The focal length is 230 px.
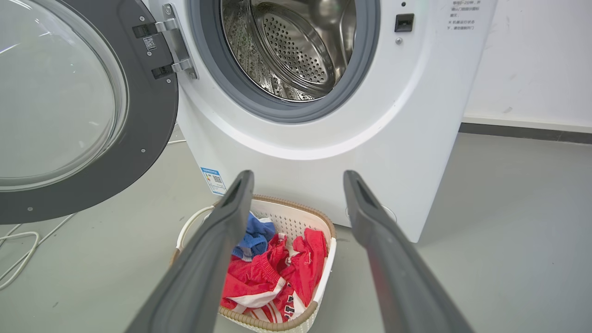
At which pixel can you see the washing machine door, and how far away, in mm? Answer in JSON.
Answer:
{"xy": [153, 120], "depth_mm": 453}

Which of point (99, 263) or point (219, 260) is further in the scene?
point (99, 263)

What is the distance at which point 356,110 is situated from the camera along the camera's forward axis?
40.1 cm

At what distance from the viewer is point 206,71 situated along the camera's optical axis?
480 mm

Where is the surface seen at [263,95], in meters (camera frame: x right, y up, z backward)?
(-0.068, 0.155, -0.515)

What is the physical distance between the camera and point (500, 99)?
2.552 feet

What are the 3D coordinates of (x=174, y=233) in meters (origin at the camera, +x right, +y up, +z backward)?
(-0.361, -0.210, -0.681)

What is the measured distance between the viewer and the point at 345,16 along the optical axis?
644 millimetres

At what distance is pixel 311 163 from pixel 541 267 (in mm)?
557

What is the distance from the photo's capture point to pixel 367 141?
0.408 m

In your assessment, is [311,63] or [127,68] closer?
[127,68]

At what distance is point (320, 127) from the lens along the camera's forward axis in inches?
17.73

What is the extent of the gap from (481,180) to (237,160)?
73.9 cm

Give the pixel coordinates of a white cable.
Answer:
[27, 257]

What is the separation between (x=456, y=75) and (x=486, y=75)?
0.662 m

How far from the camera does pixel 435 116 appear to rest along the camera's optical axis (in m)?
0.339

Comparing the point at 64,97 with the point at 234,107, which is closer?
the point at 64,97

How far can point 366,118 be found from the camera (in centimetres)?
40.1

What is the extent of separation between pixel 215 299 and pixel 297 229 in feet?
1.619

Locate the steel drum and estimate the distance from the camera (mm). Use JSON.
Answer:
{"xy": [296, 51], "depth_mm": 746}
